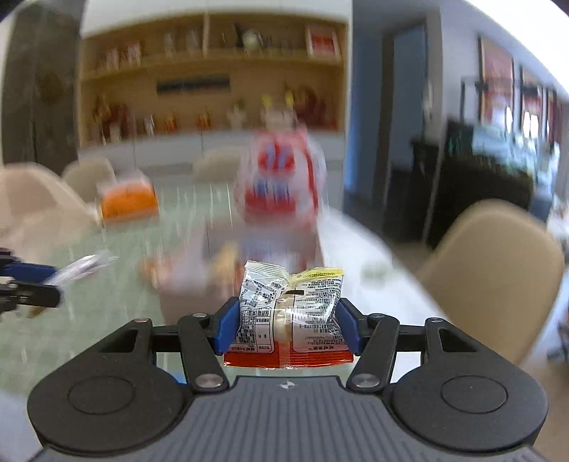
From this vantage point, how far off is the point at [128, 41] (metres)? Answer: I'd say 1.162 metres.
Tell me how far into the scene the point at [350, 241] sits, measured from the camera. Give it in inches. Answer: The depth is 20.4 inches.
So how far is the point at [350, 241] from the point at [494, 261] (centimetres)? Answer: Close to 37.6 centimetres.
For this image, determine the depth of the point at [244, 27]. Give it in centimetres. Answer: Estimated at 127.0 centimetres.
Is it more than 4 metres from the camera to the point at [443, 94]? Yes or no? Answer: No
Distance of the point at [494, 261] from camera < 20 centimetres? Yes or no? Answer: No
